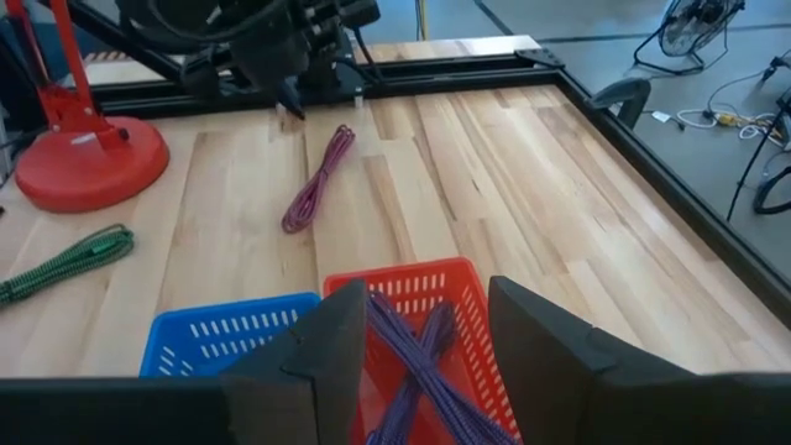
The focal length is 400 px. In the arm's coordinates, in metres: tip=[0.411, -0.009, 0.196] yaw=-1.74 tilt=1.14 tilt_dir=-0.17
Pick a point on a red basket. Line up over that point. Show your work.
Red basket: pixel (422, 284)
Where the gripper would land: below the picture
Error right in the picture ≈ 0.014 m
Error up in the picture ≈ 0.126 m
Picture right, in the arm's axes = (cos(yaw), sin(yaw)) = (cos(-1.74), sin(-1.74)) = (-0.168, -0.986)
Picture up, in the arm's axes = (-sin(yaw), cos(yaw)) = (0.986, -0.168)
Move = error right × picture right + error up × picture up = 0.014 × (-0.168, -0.986) + 0.126 × (0.986, -0.168) = (0.122, -0.035) m
New position = tip + move = (0.411, -0.009) + (0.122, -0.035) = (0.533, -0.044) m
Distance to move = √(0.122² + (-0.035)²) = 0.127 m
Lined up before moving (within 0.02 m)? 0.127 ≥ 0.02, so no
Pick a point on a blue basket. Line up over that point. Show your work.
Blue basket: pixel (202, 338)
Where the gripper would land: below the picture
Error right in the picture ≈ -0.147 m
Error up in the picture ≈ 0.081 m
Picture right, in the arm's axes = (cos(yaw), sin(yaw)) = (cos(-1.74), sin(-1.74)) = (-0.168, -0.986)
Picture up, in the arm's axes = (-sin(yaw), cos(yaw)) = (0.986, -0.168)
Move = error right × picture right + error up × picture up = -0.147 × (-0.168, -0.986) + 0.081 × (0.986, -0.168) = (0.105, 0.131) m
New position = tip + move = (0.411, -0.009) + (0.105, 0.131) = (0.516, 0.122) m
Distance to move = √(0.105² + 0.131²) = 0.168 m
Lined up before moving (within 0.02 m)? 0.168 ≥ 0.02, so no
